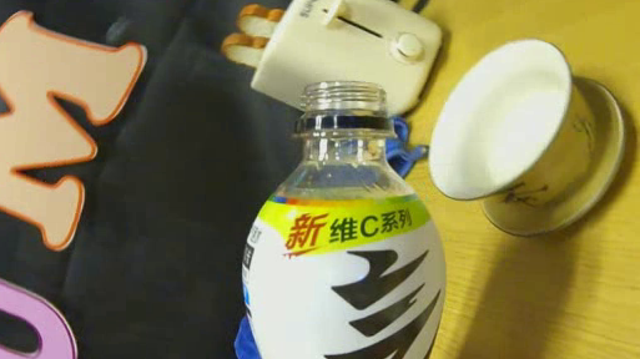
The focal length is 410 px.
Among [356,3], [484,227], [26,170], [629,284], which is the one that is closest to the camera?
[629,284]

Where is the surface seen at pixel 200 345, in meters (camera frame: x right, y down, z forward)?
(-0.201, 0.304, 0.580)

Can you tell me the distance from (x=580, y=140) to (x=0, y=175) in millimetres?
720

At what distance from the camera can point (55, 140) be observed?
0.531 metres

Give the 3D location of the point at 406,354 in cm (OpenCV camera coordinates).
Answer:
(2.1, 4.9, 8.8)

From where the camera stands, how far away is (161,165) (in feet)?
1.974

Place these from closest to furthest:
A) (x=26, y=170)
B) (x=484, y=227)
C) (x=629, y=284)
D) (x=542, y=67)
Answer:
(x=629, y=284) < (x=542, y=67) < (x=484, y=227) < (x=26, y=170)

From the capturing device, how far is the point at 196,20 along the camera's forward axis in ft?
1.954

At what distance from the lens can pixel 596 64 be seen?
0.190 meters

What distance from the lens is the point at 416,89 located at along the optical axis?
35.7 cm

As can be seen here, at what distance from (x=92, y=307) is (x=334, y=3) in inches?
23.17

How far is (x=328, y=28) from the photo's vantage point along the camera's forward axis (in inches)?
13.13

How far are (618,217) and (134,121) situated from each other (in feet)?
2.066

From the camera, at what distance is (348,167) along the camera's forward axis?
0.095 m

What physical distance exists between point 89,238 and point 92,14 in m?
0.426

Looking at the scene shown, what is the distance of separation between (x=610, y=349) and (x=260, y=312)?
5.38 inches

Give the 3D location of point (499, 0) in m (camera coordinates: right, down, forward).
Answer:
(0.171, -0.206, 0.330)

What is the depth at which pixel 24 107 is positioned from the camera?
514mm

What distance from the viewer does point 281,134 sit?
25.95 inches

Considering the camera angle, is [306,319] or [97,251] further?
[97,251]

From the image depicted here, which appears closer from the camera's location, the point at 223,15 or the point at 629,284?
the point at 629,284

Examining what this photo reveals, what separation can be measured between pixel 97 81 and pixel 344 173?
61.6cm
